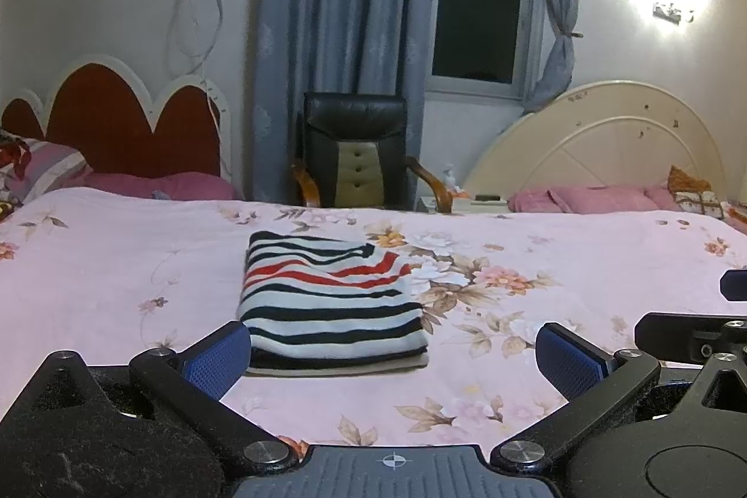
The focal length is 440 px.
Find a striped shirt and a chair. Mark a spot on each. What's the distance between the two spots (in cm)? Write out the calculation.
Striped shirt: at (331, 296), depth ≈ 52.4 cm
Chair: at (357, 150), depth ≈ 184.5 cm
Gap in the image plane ≈ 41.5 cm
Depth gap = 184.5 - 52.4 = 132.1 cm
Total distance = √(gap in the image plane² + depth gap²) = √(41.5² + 132.1²) = 138.5 cm
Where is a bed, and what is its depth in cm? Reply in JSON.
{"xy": [103, 273], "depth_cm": 56.0}
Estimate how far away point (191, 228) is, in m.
0.762
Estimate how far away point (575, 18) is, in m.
1.923
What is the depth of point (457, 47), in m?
2.093
